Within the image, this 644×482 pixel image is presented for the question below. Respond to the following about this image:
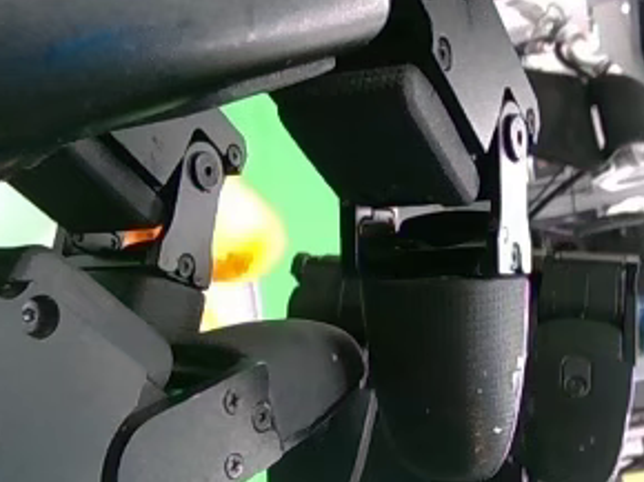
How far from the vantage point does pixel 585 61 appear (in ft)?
7.612

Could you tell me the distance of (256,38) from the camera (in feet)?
0.314

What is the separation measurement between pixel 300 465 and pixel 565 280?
0.085 meters

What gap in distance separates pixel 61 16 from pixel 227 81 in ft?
0.068

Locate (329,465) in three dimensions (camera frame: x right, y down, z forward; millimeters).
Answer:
(2, 56, 216)

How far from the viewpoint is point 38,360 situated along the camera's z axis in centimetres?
10.9

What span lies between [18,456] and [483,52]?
3.82 inches

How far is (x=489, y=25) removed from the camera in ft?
0.504

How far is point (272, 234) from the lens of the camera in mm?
438

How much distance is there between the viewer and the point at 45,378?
110 mm

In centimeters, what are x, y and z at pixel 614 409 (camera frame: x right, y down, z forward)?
(7.4, 4.3, 21.3)

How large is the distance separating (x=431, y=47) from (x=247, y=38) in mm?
48

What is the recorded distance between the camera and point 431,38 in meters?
0.134

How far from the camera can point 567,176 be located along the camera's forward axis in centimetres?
258.5

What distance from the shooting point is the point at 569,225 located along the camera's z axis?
284.2cm

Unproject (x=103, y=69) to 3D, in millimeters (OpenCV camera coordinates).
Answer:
(-20, -16, 84)
